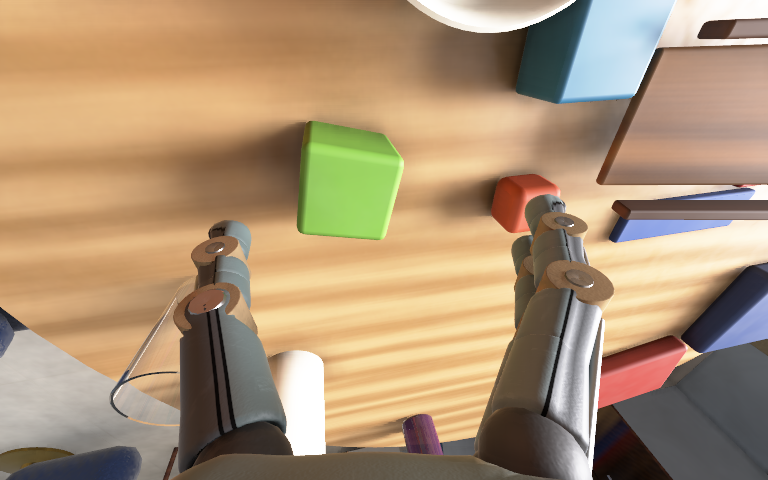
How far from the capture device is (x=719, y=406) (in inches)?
98.50

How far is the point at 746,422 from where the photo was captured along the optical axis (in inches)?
92.00

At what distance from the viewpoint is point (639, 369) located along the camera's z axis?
0.461 m

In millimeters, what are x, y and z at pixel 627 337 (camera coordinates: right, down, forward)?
(393, 157, 453)

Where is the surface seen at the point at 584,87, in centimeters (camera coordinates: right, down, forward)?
(11.4, -8.6, 15.9)

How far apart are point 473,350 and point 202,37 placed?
1.361 feet

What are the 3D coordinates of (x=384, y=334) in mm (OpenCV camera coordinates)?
(1, 111, 328)

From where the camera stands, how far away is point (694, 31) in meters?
0.197

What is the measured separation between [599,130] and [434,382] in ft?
1.212

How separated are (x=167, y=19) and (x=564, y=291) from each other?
213mm

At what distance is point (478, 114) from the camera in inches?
7.95

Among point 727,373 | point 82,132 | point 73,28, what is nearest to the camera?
point 73,28

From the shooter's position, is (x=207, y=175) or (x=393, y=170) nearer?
(x=393, y=170)

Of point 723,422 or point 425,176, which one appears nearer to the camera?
point 425,176

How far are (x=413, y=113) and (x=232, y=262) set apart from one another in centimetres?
15.4

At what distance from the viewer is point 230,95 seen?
0.168 m

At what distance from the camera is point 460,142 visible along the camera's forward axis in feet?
0.694

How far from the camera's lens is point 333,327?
0.304 m

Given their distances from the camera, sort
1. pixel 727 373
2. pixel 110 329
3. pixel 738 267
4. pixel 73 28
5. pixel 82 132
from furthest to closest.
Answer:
pixel 727 373
pixel 738 267
pixel 110 329
pixel 82 132
pixel 73 28

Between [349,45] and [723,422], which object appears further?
[723,422]

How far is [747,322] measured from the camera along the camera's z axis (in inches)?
16.56

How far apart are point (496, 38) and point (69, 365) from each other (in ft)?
6.614

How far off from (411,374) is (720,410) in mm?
3868
